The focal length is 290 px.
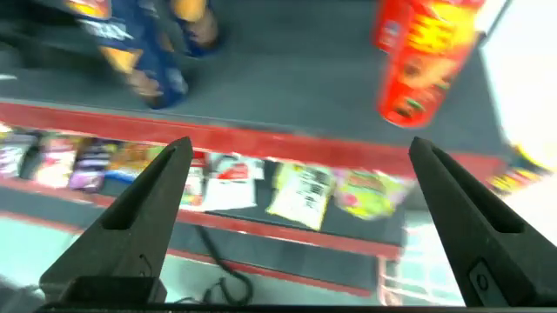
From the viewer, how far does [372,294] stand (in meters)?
0.979

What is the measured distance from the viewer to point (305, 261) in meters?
1.043

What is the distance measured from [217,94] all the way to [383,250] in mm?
527

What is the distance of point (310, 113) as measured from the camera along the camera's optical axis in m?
0.361

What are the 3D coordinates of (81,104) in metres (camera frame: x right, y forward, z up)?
(-0.287, 0.420, 0.079)

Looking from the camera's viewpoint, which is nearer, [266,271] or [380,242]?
[380,242]

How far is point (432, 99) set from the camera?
293mm

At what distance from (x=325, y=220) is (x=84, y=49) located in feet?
1.983

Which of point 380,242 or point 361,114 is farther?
point 380,242

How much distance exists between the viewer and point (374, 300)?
3.403 feet

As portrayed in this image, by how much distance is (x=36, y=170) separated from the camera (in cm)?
90.1

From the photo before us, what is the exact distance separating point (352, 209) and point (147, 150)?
1.963ft

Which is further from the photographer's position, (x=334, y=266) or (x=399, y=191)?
(x=334, y=266)

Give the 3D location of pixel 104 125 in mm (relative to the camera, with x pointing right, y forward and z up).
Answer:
(-252, 419, 48)

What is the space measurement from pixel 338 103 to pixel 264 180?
44.7 centimetres

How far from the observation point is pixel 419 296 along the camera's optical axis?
3.346ft

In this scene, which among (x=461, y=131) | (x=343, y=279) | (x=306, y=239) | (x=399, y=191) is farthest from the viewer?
(x=343, y=279)

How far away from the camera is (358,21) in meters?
0.456

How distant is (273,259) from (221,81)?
81.1 cm

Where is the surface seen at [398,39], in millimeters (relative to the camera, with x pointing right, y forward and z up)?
(110, 262, 109)

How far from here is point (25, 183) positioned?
2.906 feet

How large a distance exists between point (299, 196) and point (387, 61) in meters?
0.408

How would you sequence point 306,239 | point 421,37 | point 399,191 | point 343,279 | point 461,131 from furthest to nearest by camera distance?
point 343,279 → point 306,239 → point 399,191 → point 461,131 → point 421,37
